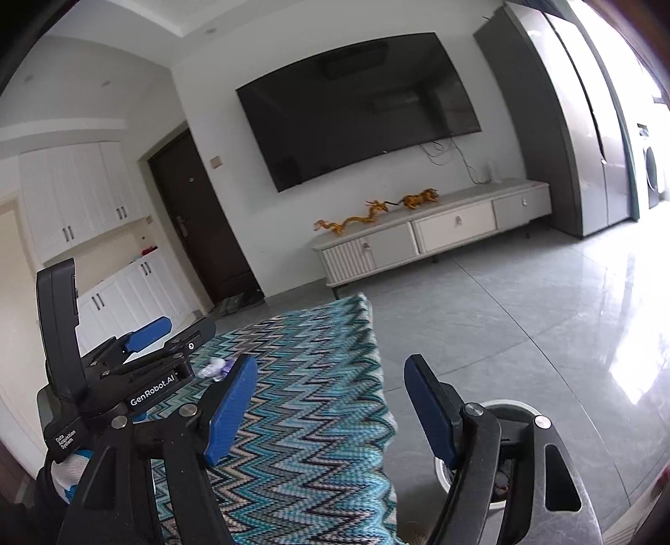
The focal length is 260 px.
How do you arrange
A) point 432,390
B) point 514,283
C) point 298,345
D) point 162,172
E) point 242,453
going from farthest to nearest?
1. point 162,172
2. point 514,283
3. point 298,345
4. point 242,453
5. point 432,390

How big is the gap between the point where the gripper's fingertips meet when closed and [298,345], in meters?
0.442

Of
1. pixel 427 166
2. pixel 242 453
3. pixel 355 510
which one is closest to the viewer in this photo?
pixel 355 510

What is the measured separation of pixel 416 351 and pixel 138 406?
1088 mm

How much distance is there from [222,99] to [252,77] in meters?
0.282

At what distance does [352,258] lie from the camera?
161.2 cm

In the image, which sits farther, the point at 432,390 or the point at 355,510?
the point at 355,510

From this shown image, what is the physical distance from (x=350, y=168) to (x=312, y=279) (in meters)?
0.888

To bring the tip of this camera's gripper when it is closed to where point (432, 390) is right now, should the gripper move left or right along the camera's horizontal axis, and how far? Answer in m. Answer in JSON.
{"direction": "right", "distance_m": 0.038}

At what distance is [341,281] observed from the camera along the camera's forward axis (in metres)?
1.685

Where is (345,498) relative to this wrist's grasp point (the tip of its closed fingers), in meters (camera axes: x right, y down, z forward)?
(0.015, 0.197, 0.094)

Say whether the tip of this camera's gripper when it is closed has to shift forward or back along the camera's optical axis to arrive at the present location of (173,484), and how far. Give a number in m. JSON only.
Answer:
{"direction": "back", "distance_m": 0.085}

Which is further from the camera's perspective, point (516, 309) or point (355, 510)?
point (516, 309)

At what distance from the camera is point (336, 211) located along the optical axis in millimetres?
1759

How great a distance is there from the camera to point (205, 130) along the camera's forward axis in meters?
1.530

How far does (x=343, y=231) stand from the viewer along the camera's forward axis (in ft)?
5.381

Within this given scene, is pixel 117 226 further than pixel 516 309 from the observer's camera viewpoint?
Yes

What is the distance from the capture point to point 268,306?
213.0 centimetres

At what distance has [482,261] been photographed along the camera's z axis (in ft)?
4.794

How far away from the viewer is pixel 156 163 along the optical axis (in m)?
2.149

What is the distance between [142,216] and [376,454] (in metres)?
2.964

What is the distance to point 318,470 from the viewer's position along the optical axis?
0.270m

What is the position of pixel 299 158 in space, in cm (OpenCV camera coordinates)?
(-20.9, -89.7, 156.1)

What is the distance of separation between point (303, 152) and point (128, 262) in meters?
2.102

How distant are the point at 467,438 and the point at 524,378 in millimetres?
923

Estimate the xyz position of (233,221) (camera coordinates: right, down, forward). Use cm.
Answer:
(-74.9, -54.7, 185.0)

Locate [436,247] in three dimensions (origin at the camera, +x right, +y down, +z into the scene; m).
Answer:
(0.688, -0.285, 1.564)
